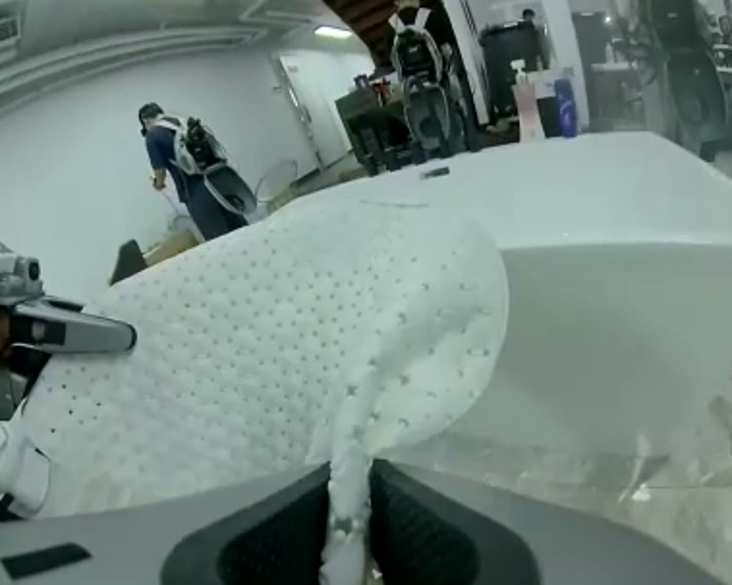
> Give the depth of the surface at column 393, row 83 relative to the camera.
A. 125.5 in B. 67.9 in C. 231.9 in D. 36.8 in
A
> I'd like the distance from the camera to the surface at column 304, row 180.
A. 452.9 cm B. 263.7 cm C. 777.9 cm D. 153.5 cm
A
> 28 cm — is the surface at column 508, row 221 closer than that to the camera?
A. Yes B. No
B
